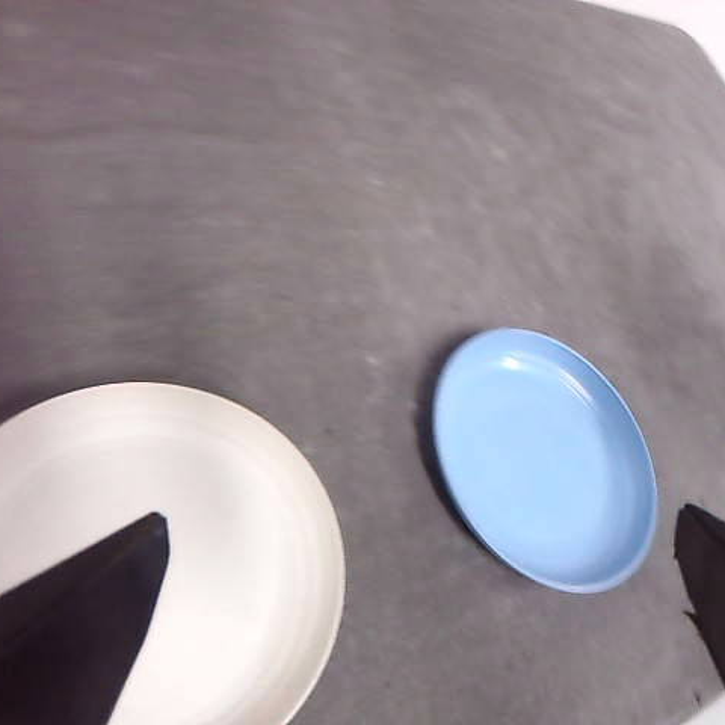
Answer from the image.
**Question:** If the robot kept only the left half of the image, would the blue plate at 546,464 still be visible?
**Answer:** no

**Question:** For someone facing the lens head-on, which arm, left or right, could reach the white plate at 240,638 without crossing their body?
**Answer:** right

